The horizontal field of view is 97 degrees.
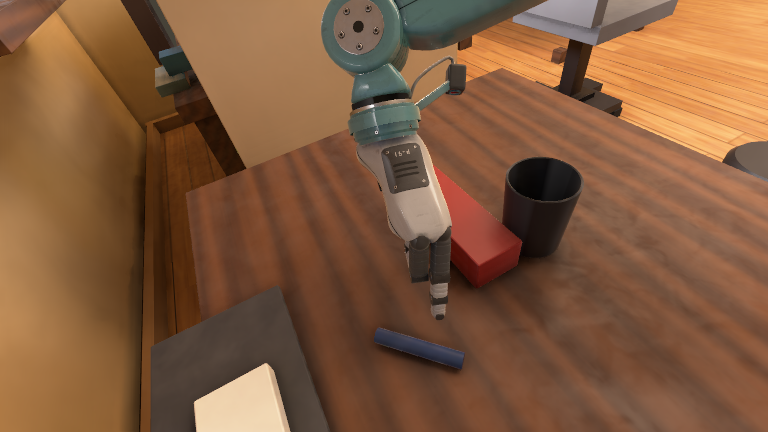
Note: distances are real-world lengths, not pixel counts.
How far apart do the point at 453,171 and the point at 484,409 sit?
338mm

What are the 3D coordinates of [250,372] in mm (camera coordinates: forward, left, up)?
(324, 126, -148)

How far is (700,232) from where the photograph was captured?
39.9cm

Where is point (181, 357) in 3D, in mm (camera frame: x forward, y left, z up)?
(367, 216, -151)

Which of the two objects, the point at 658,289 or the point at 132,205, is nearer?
the point at 658,289

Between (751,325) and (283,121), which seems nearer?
(751,325)

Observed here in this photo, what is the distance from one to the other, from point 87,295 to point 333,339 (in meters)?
1.192

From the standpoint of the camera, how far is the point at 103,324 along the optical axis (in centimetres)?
113.5

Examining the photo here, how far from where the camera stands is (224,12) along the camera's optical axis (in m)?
0.618

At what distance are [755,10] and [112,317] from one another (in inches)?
168.98

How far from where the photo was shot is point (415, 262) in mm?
300

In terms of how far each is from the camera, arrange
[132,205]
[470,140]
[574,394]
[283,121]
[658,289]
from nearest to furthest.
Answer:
[574,394], [658,289], [470,140], [283,121], [132,205]

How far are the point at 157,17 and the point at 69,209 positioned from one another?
0.750 meters

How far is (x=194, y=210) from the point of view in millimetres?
566

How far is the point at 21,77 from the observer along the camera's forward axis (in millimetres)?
1329

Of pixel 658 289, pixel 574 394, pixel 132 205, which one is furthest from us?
pixel 132 205

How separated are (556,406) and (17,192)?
147.4 centimetres

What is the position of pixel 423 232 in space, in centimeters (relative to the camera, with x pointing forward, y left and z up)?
(28.2, -3.2, -1.4)

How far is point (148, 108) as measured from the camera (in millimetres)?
2434

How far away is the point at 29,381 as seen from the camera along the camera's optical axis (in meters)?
0.800

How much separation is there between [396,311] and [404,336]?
41 millimetres

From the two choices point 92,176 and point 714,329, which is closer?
point 714,329

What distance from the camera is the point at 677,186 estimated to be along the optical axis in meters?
0.453
